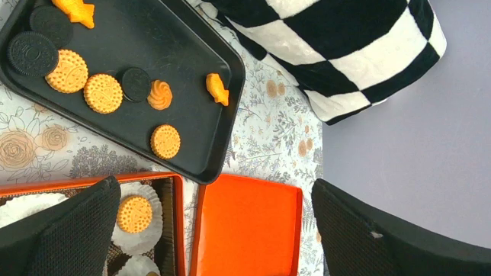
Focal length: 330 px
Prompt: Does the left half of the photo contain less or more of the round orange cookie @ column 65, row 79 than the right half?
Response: more

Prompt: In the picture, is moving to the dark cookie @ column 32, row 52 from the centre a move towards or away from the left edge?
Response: towards

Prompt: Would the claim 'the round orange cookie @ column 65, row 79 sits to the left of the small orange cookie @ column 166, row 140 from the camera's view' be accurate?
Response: yes

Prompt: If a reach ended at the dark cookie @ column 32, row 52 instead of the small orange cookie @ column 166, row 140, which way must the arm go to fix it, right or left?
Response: right

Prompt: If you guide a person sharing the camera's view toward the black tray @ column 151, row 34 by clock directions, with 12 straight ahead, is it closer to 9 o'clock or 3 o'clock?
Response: 9 o'clock

